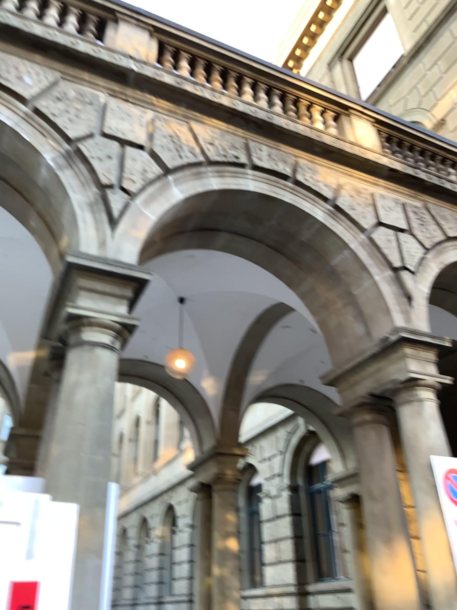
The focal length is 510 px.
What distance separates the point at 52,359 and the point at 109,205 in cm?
129

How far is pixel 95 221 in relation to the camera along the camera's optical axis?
156 inches

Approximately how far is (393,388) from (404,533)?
48.2 inches

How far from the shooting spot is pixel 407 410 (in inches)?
178

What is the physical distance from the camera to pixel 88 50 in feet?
14.8

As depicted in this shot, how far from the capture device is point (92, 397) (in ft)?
10.6

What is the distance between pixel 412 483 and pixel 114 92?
4325 mm

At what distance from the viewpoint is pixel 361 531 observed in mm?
4875

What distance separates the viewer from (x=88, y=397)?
10.5 feet

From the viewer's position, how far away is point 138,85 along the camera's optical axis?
4.84 metres

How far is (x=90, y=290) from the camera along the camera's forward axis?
3.61 metres

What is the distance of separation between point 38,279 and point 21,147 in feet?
3.57

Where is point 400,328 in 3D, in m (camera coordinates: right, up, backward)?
(1.65, -0.29, -4.91)

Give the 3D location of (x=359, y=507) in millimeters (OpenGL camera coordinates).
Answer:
(1278, -2020, -4957)

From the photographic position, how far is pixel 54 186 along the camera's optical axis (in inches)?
162

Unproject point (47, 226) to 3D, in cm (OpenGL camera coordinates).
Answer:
(-161, 65, -457)
